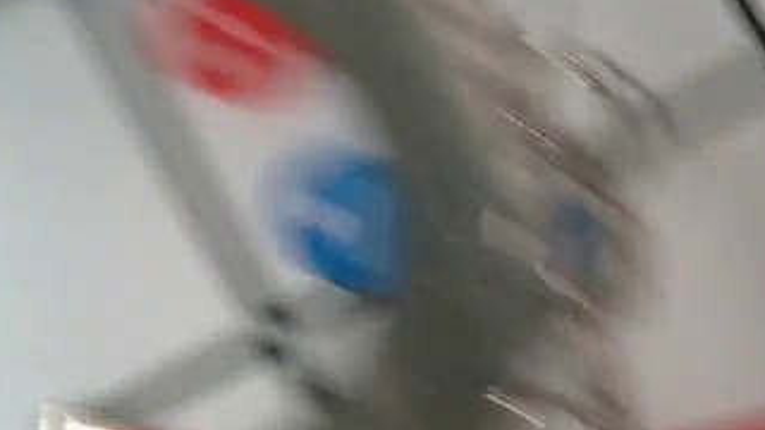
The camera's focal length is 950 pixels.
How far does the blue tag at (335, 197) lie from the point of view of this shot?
Around 153 mm
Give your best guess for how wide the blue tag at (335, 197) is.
Around 20 mm
